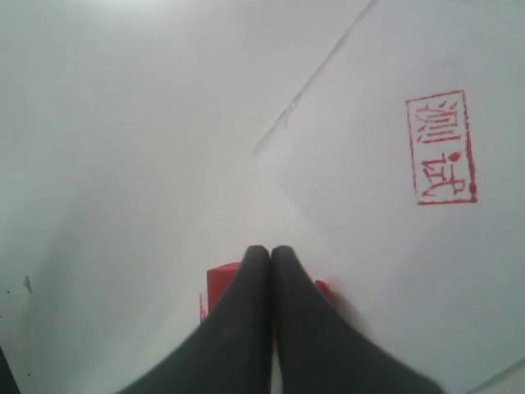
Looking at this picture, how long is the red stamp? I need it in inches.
Around 1.6 inches.
